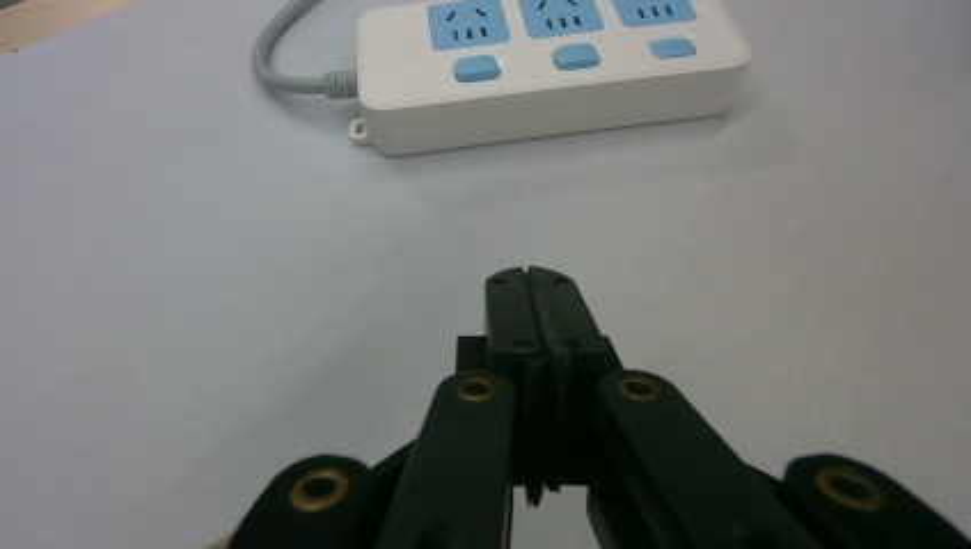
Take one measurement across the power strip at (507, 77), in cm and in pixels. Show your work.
Real size ~ 21.9 cm
Edges: (259, 77), (740, 77)
Size in pixels = 740 - 259 = 481 px
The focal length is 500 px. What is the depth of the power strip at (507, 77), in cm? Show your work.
Distance = focal length * real size / size in pixels = 500 * 21.9 / 481 = 22.8 cm
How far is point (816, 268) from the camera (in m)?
0.19
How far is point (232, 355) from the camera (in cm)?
18.1
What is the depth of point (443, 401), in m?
0.07
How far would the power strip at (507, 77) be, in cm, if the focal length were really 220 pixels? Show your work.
Distance = focal length * real size / size in pixels = 220 * 21.9 / 481 = 10.0 cm
